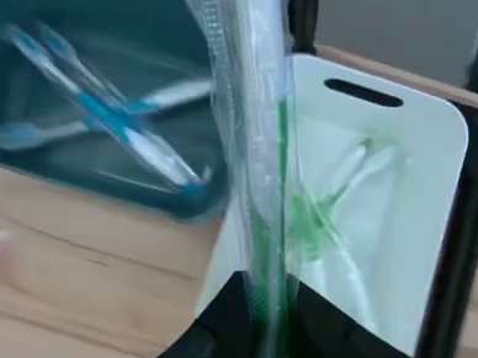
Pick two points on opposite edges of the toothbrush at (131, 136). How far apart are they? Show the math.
Real size ~ 17.5 cm
Endpoints: (19, 50), (201, 191)
Size in the image = sqrt((201 - 19)**2 + (191 - 50)**2) = 230 px
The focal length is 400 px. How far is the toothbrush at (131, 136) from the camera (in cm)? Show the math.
Depth = focal length * real size / size in the image = 400 * 17.5 / 230 = 30.4 cm
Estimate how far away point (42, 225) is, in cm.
32.0
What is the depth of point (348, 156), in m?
0.328
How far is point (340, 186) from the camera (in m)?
0.326
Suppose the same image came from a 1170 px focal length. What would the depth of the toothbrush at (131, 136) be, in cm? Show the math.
Depth = focal length * real size / size in the image = 1170 * 17.5 / 230 = 89.0 cm
